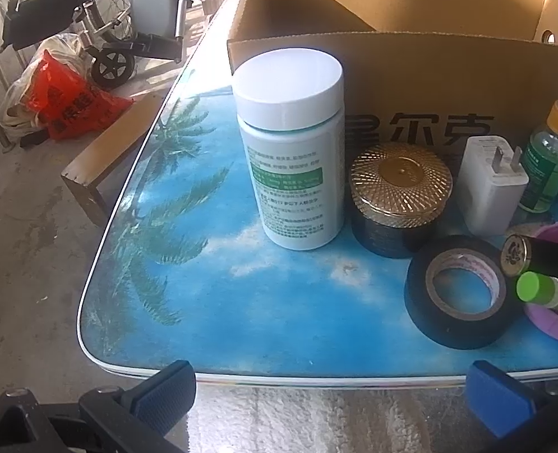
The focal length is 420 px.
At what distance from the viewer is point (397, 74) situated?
218mm

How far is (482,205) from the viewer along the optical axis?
223mm

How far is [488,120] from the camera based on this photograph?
23.7 cm

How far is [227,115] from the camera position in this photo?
0.35 metres

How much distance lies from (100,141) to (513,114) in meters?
0.91

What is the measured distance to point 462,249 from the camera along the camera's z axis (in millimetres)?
221

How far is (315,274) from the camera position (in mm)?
238

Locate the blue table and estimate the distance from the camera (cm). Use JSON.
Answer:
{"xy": [271, 311], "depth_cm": 22.7}

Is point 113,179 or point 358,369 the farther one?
point 113,179

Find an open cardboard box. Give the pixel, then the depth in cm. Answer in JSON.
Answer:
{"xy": [439, 64], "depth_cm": 21.0}

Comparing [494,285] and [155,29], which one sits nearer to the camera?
[494,285]

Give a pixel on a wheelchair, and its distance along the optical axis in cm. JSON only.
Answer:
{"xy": [131, 8], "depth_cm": 103.3}

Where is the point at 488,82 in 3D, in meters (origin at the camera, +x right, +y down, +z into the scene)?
(0.121, -0.089, 0.216)

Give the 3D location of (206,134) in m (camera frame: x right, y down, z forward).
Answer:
(-0.061, -0.076, 0.339)

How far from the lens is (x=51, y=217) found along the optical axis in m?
1.07

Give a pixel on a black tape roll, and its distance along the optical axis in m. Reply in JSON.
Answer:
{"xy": [459, 303], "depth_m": 0.213}

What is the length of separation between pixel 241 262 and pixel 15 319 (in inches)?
35.48

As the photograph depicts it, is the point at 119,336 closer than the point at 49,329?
Yes

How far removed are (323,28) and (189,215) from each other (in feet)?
0.85

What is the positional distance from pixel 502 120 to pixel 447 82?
0.168 ft

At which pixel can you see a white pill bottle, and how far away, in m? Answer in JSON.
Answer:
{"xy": [294, 160], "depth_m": 0.195}

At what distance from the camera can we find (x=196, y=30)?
1.59 m

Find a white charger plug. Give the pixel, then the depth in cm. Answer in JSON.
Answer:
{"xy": [490, 185], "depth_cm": 21.0}
